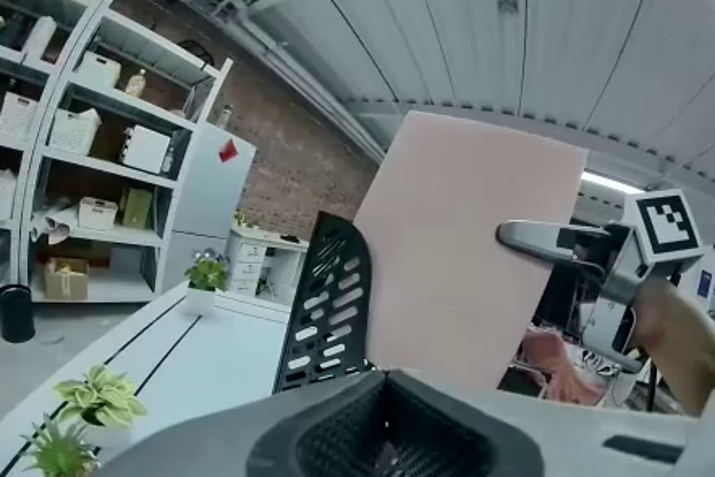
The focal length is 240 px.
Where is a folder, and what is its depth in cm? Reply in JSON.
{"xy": [468, 254], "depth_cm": 26.3}
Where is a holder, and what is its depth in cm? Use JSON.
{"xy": [321, 301], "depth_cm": 30.9}
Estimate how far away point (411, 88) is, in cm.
264.6
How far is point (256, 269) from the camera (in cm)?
244.7
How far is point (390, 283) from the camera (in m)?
0.283
